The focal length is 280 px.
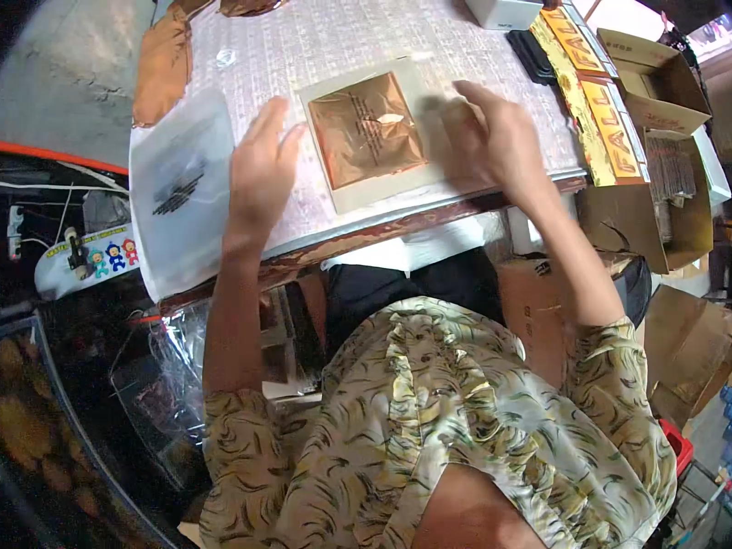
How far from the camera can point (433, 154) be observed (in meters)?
0.325

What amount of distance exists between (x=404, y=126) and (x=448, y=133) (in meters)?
0.058

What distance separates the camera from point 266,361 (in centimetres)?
76.1

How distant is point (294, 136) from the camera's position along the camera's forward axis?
273 millimetres

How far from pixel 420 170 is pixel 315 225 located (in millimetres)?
146

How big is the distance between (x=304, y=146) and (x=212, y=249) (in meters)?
0.184

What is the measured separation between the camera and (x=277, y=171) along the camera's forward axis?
25.9 cm

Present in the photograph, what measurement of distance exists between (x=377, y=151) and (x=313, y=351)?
2.004ft

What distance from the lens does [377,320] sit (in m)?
0.471

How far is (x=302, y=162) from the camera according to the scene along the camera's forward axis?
340mm

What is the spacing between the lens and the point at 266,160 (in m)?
0.252

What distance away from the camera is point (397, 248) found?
1.823 ft

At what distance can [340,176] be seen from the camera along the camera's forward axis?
33.5cm

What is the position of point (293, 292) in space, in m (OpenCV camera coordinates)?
(-0.212, 0.052, 0.804)

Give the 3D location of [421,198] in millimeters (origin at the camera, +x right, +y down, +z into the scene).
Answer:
(67, -92, 328)

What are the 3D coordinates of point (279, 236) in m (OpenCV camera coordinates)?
(-0.110, -0.048, 0.344)
